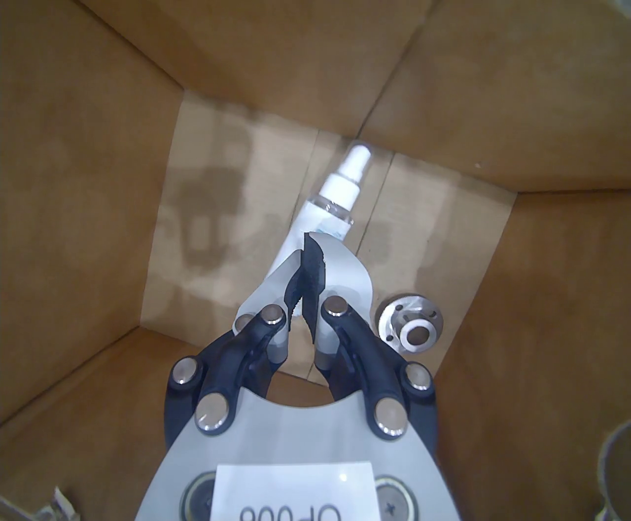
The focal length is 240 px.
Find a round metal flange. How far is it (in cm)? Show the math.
Pixel: (408, 320)
Edges: (377, 325), (443, 321)
Apparent span = sqrt((443 - 377)**2 + (325 - 321)**2) = 66 px
Physical span ~ 5.7 cm
Depth = focal length * physical span / apparent span = 240 * 5.7 / 66 = 20.7 cm
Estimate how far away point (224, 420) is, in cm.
5.4
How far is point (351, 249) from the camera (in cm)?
20.1
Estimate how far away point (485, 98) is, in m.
0.086
